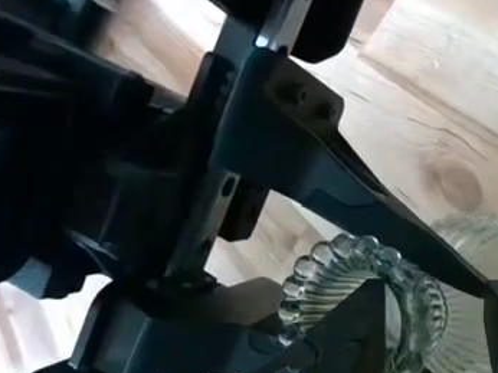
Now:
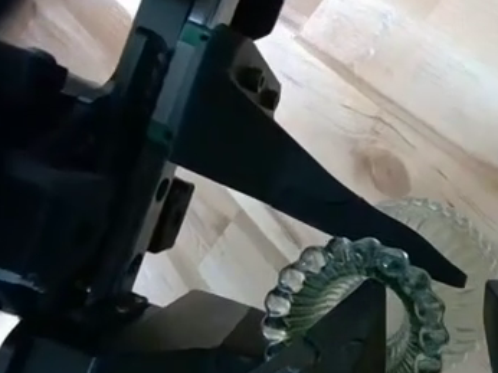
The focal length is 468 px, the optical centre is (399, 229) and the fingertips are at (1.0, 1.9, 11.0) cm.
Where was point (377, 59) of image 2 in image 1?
[442, 71]
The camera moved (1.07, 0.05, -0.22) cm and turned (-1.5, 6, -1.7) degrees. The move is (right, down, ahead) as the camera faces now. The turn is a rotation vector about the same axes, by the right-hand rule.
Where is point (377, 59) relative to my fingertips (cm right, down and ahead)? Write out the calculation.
In image 1: (442, 71)
Lens distortion: small
Corrected for the turn = (442, 71) rotated by (1.5, -6, 1.7) degrees = (398, 59)
Shift in x = 398 − 377 = 21 px
Pixels from centre = 398 − 399 = -1 px
Depth = (focal length × move right − pixels from centre × move ahead) ÷ shift = (468 × 1.07 − (-1) × (-0.22)) ÷ 21 = (500.76 − 0.22) ÷ 21 = 500.54 ÷ 21 = 23.8 cm
Right of the camera = (x − centre x) × depth ÷ focal length = (377 − 399) × 23.8 ÷ 468 = -1.1 cm
Down from the camera = (y − centre y) × depth ÷ focal length = (59 − 229) × 23.8 ÷ 468 = -8.6 cm
Offset = (right, down, depth) − fingertips = (-1.1, -8.6, 23.8) − (1.0, 1.9, 11.0) = (-2.1, -10.5, 12.8) cm
Would closing now pinch that exact spot? no
